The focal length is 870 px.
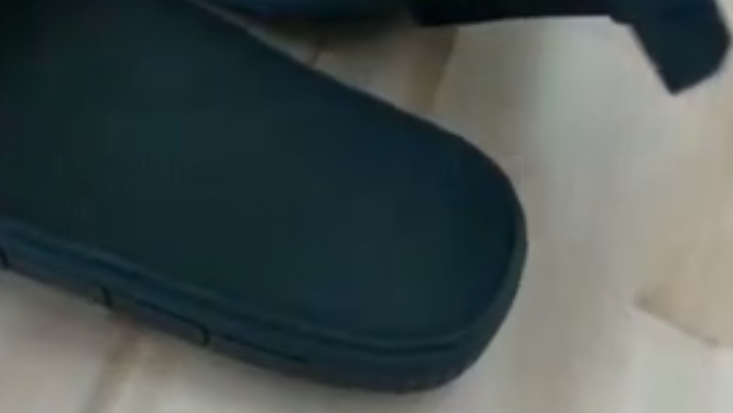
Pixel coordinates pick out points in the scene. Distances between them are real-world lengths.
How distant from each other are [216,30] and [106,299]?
0.11m

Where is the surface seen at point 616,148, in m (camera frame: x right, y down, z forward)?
(0.104, -0.024, 0.362)

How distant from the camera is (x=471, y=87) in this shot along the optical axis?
355 millimetres

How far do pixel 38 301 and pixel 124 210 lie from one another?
0.04 m

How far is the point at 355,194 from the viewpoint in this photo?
283 millimetres

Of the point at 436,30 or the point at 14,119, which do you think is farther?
the point at 436,30

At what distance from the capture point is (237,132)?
0.28 m

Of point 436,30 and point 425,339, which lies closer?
point 425,339

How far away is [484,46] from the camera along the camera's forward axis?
0.37 m

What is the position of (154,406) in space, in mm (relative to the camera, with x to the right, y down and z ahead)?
(-64, 61, 262)

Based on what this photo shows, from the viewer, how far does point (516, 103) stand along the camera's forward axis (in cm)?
35.8

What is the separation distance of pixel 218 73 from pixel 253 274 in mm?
77

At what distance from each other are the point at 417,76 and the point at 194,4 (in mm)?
89

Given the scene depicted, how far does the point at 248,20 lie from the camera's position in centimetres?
32.9

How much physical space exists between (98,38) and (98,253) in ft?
0.27

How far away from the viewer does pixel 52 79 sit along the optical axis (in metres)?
0.27

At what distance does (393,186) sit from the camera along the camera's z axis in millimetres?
290

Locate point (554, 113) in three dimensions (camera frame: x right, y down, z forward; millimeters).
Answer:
(78, -38, 362)

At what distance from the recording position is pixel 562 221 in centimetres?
33.0

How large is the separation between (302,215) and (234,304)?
4.0 cm
